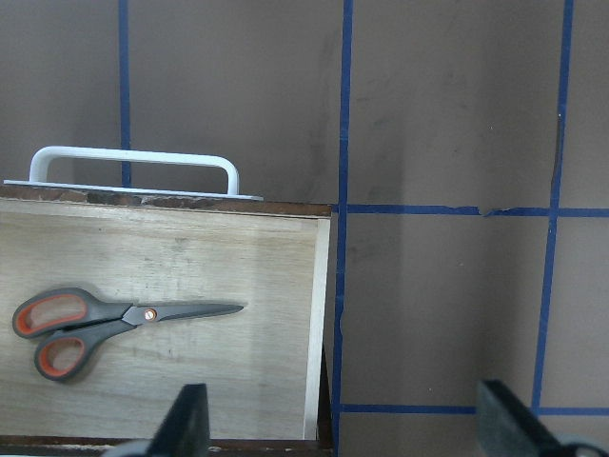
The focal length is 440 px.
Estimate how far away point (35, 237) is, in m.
0.391
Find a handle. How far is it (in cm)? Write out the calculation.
Position in the image: (53, 309)
Edge pixels: (65, 288), (73, 324)
Apparent size = sqrt((73 - 65)^2 + (324 - 288)^2) = 37 px
True size: about 3.2 cm
Distance = focal length * true size / apparent size = 440 * 3.2 / 37 = 38.1 cm
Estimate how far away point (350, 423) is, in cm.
53.3
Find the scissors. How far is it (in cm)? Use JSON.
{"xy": [79, 321], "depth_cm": 38.4}
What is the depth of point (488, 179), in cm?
49.7
